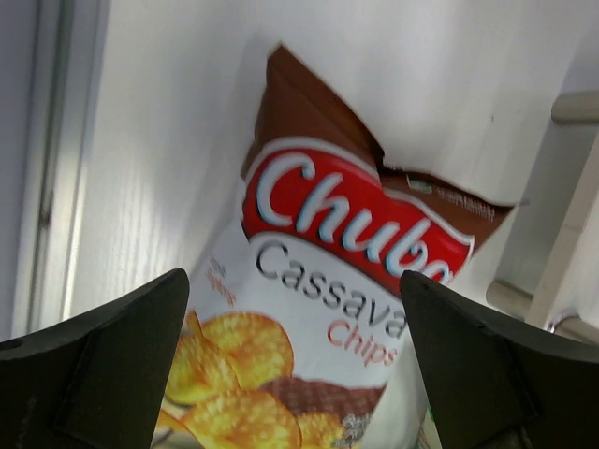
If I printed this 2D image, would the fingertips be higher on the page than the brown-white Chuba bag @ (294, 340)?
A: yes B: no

A: yes

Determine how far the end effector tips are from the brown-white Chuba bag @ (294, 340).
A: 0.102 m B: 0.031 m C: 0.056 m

C: 0.056 m

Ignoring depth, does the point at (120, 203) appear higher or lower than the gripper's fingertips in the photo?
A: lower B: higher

B: higher

